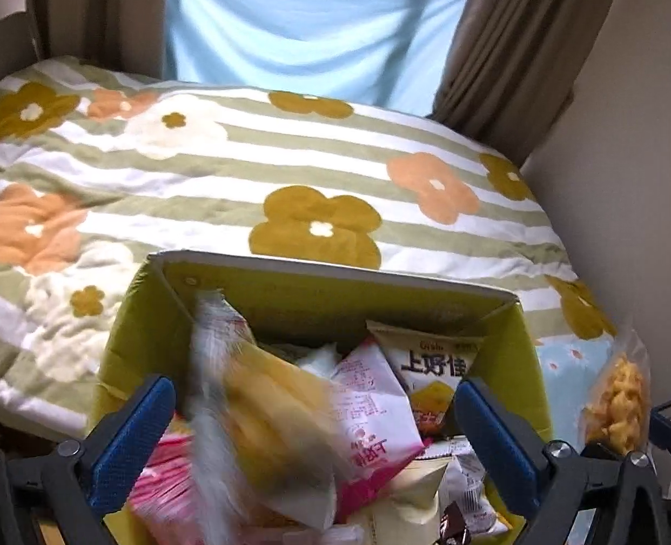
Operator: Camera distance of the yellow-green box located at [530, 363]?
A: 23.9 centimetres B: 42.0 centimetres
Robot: A: 23.9 centimetres
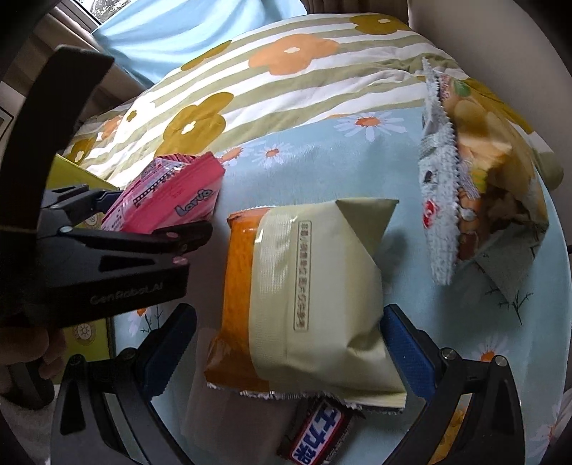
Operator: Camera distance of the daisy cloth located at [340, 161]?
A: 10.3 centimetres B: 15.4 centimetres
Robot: B: 15.4 centimetres
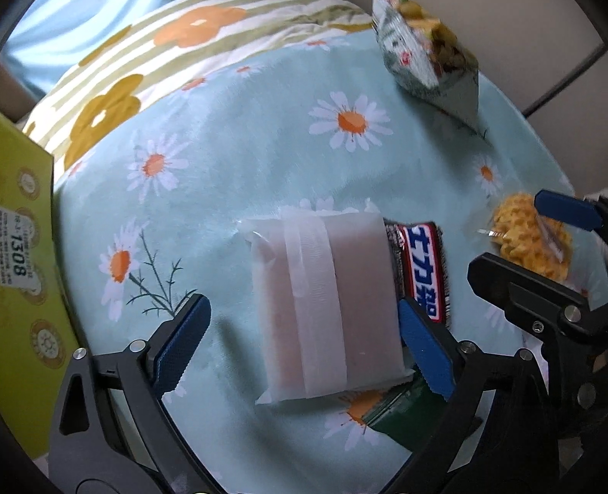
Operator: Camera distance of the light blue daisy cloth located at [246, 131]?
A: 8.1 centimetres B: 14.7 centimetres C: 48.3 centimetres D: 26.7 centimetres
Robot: B: 14.7 centimetres
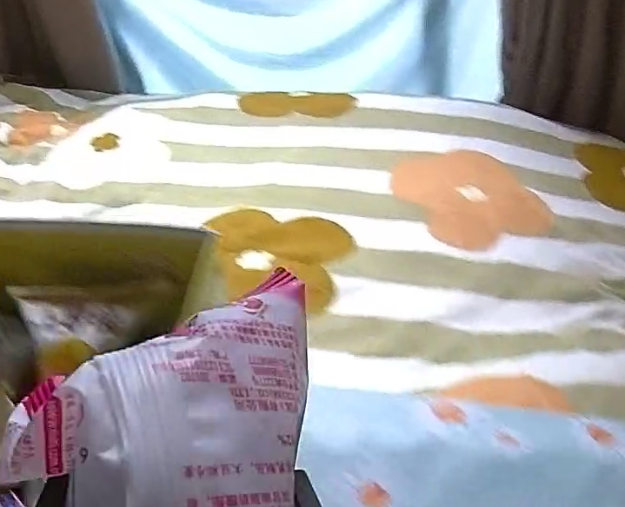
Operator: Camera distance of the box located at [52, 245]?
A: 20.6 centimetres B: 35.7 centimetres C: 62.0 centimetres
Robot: B: 35.7 centimetres
